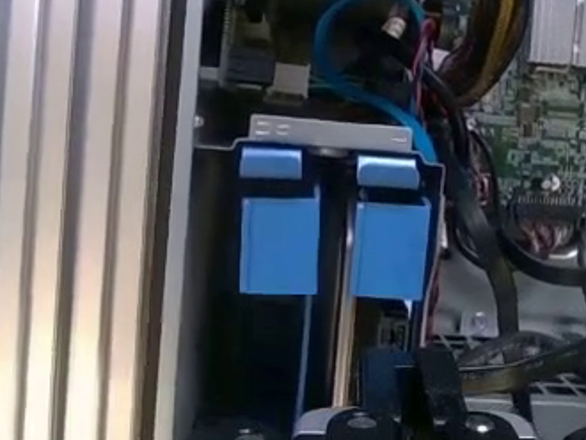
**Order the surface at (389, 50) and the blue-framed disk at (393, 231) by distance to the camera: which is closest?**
The blue-framed disk at (393, 231), by the look of it.

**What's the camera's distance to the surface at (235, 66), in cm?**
Around 20.4 centimetres.

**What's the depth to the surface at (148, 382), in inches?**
7.4 inches.

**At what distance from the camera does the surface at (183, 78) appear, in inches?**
Its depth is about 7.0 inches.

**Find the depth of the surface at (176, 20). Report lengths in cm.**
Roughly 17.6 centimetres.

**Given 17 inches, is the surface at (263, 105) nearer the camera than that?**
Yes

